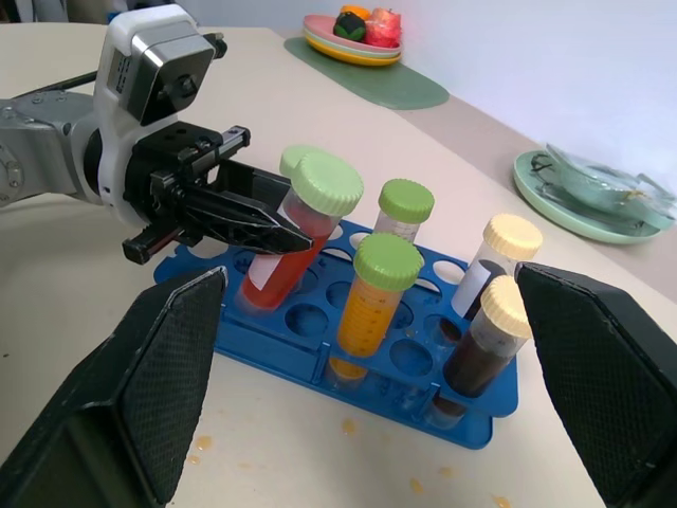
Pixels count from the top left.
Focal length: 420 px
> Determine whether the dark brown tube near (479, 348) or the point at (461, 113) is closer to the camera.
the dark brown tube near (479, 348)
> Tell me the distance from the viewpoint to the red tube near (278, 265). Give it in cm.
23.0 centimetres
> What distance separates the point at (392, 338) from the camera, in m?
0.266 metres
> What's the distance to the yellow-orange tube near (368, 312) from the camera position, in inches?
8.9 inches
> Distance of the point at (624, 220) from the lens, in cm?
50.7 centimetres
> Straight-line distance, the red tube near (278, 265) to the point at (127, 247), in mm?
76 millimetres
